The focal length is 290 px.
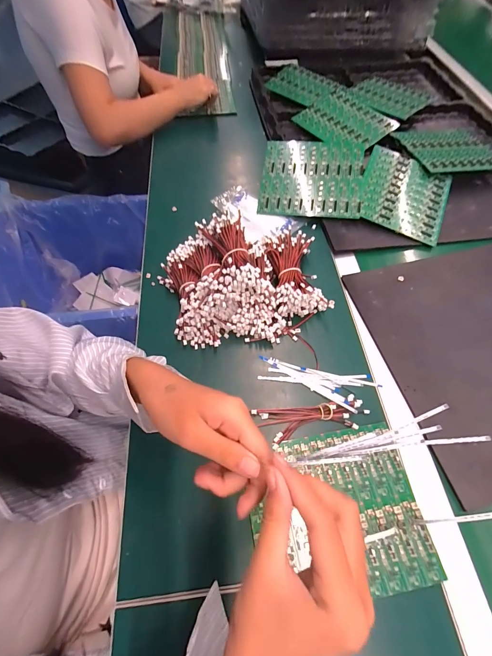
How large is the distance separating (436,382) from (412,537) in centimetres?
20.5

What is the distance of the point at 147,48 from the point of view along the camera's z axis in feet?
4.658

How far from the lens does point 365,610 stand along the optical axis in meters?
0.142

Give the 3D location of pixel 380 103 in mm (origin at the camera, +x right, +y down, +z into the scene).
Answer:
(339, -567, 732)

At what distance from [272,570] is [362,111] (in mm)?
900

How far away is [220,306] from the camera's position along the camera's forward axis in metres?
0.426

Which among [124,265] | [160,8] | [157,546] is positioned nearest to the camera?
[157,546]

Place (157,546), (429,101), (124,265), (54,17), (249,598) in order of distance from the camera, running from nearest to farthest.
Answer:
(249,598)
(157,546)
(54,17)
(429,101)
(124,265)

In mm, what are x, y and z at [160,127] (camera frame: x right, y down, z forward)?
(-206, -485, 701)

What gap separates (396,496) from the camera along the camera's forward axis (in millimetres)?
344

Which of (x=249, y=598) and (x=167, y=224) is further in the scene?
(x=167, y=224)

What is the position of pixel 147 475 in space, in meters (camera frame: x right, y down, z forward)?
(-0.117, 0.176, 0.342)

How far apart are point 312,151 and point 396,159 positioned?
17.8 centimetres

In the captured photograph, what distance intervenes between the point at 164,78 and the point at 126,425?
2.791 feet

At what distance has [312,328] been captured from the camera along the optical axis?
476mm

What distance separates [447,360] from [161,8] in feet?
5.238

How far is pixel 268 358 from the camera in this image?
43.9 centimetres

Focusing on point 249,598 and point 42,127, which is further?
point 42,127

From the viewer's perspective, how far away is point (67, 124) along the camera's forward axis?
30.00 inches

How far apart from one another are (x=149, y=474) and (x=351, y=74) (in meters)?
1.107

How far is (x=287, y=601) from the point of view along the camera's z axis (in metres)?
0.146

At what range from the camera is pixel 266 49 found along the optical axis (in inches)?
37.53

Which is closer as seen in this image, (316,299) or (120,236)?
(316,299)
